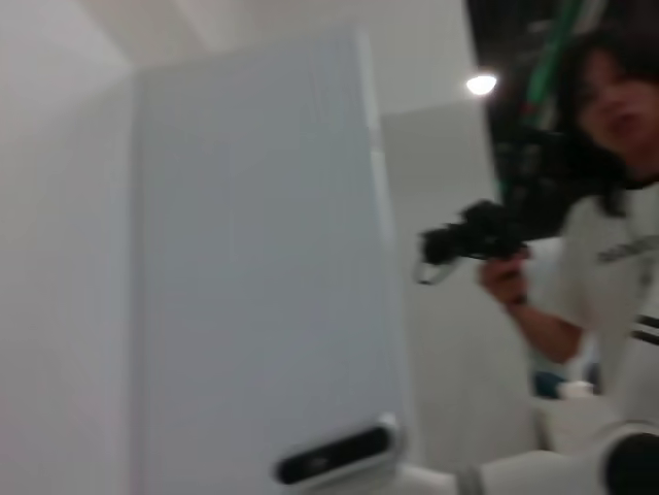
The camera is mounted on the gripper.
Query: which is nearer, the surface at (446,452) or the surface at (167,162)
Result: The surface at (167,162).
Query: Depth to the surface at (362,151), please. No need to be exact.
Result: Around 97 centimeters.
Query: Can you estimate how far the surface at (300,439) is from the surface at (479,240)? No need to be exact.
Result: Around 40 centimeters.
